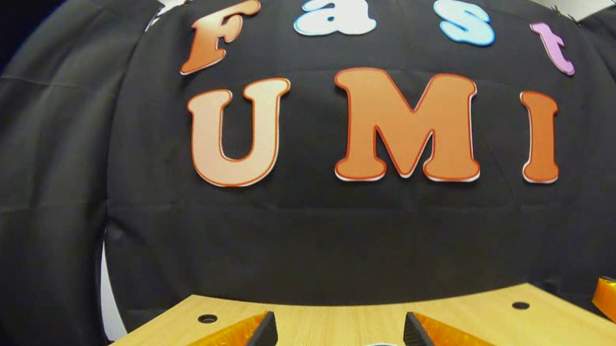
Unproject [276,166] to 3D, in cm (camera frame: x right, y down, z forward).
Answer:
(-8.5, -2.0, 67.0)

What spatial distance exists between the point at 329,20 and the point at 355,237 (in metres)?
0.751

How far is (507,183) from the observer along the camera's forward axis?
19.81 inches

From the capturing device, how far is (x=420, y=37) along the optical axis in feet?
1.982

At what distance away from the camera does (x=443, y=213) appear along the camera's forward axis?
0.580m

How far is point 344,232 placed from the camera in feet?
2.083

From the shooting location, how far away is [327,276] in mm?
641

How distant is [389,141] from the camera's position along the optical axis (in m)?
0.603

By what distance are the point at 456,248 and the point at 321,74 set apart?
65.8 centimetres

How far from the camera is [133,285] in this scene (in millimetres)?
717

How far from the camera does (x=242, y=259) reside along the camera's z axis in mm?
683

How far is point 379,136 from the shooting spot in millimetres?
619

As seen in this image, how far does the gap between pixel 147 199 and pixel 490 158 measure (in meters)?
1.043

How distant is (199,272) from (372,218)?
0.584 m

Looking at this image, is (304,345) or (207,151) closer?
(304,345)

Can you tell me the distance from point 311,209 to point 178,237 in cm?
45.9

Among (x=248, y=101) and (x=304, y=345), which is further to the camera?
(x=248, y=101)

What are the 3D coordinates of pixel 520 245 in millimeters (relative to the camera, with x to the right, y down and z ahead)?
(594, 214, 491)

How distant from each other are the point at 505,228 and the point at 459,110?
38.6 centimetres

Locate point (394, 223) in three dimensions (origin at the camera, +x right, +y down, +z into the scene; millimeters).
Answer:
(226, 149, 613)
